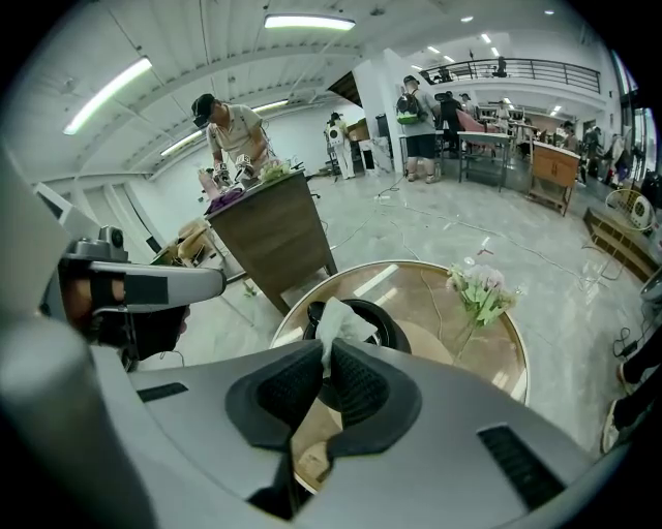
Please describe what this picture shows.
A gripper holds a piece of white, tissue-like material in a large, bright indoor space where several people are standing near tables and other furniture.

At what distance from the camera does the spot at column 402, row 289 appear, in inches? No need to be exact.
Approximately 16in.

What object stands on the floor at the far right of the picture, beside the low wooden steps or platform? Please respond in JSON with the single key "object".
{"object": "fan"}

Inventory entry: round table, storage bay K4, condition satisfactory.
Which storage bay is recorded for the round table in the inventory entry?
Storage bay K4

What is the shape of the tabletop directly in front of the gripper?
The tabletop is round.

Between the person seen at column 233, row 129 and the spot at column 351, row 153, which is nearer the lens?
The nearer one is the person seen at column 233, row 129.

